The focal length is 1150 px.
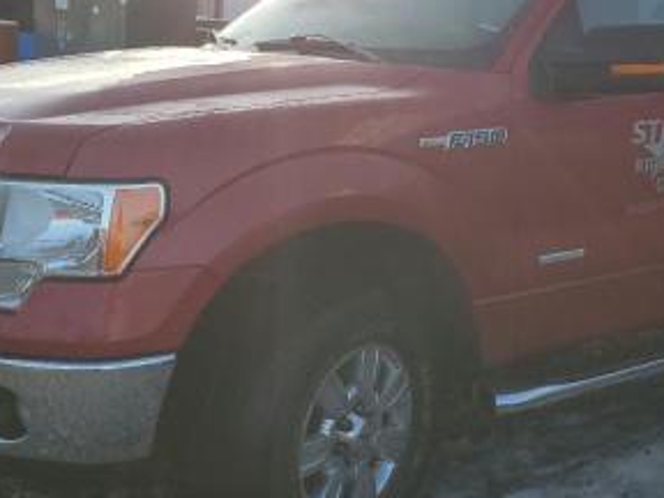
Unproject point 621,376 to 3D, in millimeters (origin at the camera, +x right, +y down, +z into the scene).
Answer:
(987, 438, 3839)

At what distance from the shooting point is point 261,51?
399cm

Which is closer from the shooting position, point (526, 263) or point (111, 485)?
point (111, 485)

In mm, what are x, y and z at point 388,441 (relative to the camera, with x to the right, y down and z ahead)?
(167, 562, 3359)

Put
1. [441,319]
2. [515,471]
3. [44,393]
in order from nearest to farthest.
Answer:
1. [44,393]
2. [441,319]
3. [515,471]

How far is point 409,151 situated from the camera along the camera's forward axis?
10.8ft

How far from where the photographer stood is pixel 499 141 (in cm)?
346

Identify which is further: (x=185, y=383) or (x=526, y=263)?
(x=526, y=263)

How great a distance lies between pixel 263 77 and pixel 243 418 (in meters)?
1.04

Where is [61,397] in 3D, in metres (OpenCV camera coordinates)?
(-0.64, 0.35, 2.84)

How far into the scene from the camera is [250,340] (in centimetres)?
305

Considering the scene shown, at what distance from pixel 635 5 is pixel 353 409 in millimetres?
1784

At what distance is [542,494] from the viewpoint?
389cm

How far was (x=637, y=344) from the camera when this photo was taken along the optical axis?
16.7 ft

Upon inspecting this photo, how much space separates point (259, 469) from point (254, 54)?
1529 millimetres

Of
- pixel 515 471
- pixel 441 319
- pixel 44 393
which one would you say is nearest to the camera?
pixel 44 393

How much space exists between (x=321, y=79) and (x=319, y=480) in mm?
1169

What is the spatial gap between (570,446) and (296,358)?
1.70m

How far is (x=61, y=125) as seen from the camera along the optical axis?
2963 mm

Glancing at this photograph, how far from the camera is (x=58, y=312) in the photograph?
285 cm

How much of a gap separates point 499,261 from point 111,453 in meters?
1.29

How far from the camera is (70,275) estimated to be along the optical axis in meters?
2.87

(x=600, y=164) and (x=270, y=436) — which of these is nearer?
(x=270, y=436)
